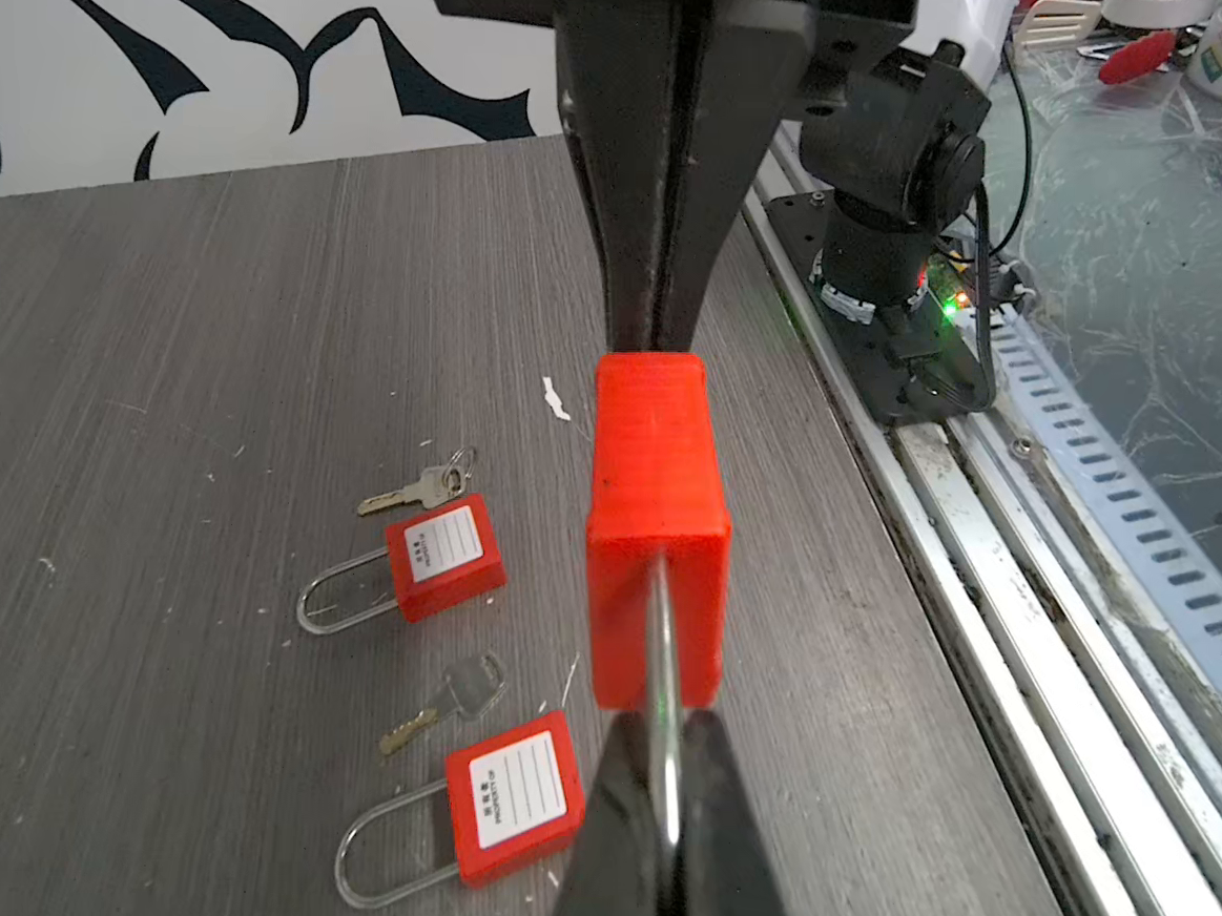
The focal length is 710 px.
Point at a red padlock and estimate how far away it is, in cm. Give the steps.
Position in the image: (647, 462)
Opposite edges: (586, 532), (731, 532)
Apparent size = 731 − 586 = 145 px
Actual size ≈ 2.0 cm
Distance from the camera = focal length × actual size ÷ apparent size = 710 × 2.0 ÷ 145 = 9.8 cm
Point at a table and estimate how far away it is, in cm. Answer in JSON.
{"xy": [8, 462], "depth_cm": 37.1}
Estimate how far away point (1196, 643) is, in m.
0.301
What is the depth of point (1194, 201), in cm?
51.8
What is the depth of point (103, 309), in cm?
45.3
